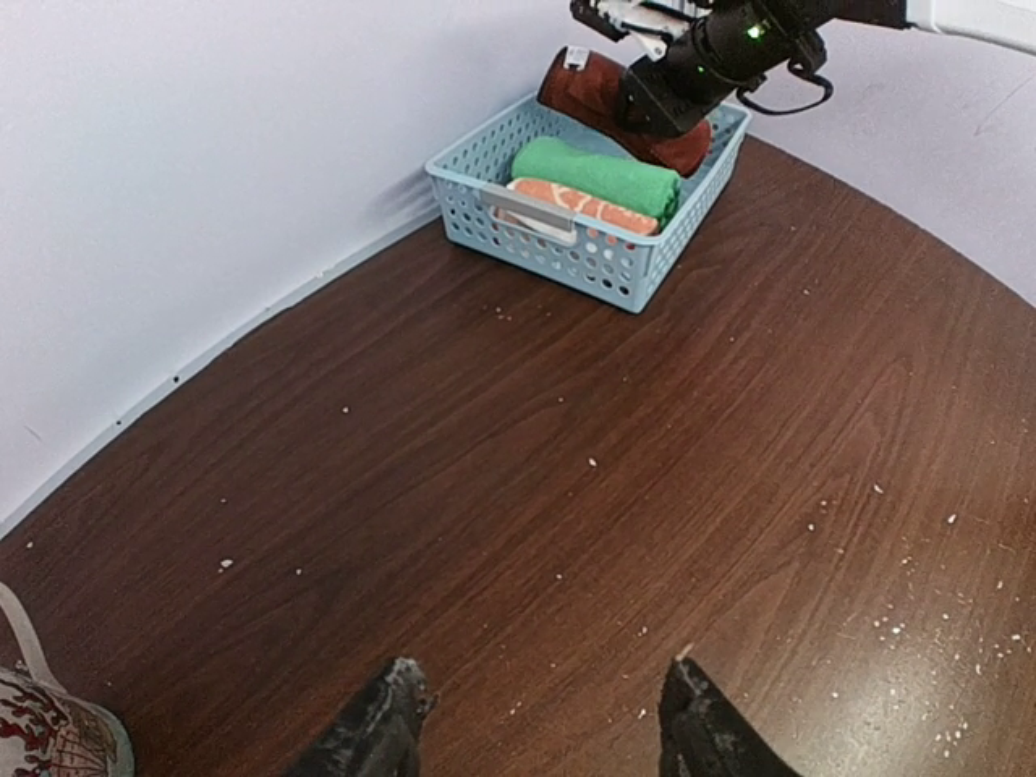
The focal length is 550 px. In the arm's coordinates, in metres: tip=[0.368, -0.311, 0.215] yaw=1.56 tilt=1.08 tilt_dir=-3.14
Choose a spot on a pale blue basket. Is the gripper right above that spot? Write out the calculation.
Pale blue basket: pixel (617, 266)
Spot straight below the gripper: (549, 738)
Gap right in the picture ≈ 0.055 m
Gap up in the picture ≈ 0.305 m
Picture right, in the arm's axes = (cos(yaw), sin(yaw)) = (cos(1.56), sin(1.56)) = (0.011, 1.000)
Picture up, in the arm's axes = (-sin(yaw), cos(yaw)) = (-1.000, 0.011)
Move = gap right × picture right + gap up × picture up = 0.055 × (0.011, 1.000) + 0.305 × (-1.000, 0.011) = (-0.304, 0.058) m
Target = tip + move = (0.368, -0.311) + (-0.304, 0.058) = (0.064, -0.253) m
Length of the move = √((-0.304)² + 0.058²) = 0.309 m
Lined up (within 0.02 m)? 0.309 ≥ 0.02, so no
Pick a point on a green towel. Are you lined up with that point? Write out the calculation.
Green towel: pixel (641, 186)
Spot straight below the gripper: (549, 738)
Gap right in the picture ≈ 0.081 m
Gap up in the picture ≈ 0.375 m
Picture right, in the arm's axes = (cos(yaw), sin(yaw)) = (cos(1.56), sin(1.56)) = (0.011, 1.000)
Picture up, in the arm's axes = (-sin(yaw), cos(yaw)) = (-1.000, 0.011)
Move = gap right × picture right + gap up × picture up = 0.081 × (0.011, 1.000) + 0.375 × (-1.000, 0.011) = (-0.374, 0.085) m
Target = tip + move = (0.368, -0.311) + (-0.374, 0.085) = (-0.006, -0.226) m
Length of the move = √((-0.374)² + 0.085²) = 0.384 m
Lined up (within 0.02 m)? 0.384 ≥ 0.02, so no
